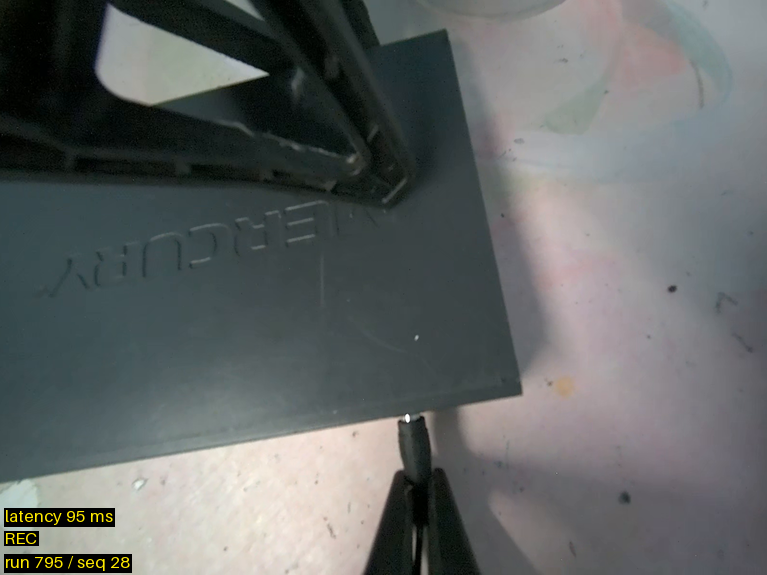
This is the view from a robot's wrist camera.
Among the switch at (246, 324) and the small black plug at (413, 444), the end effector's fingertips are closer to the small black plug.
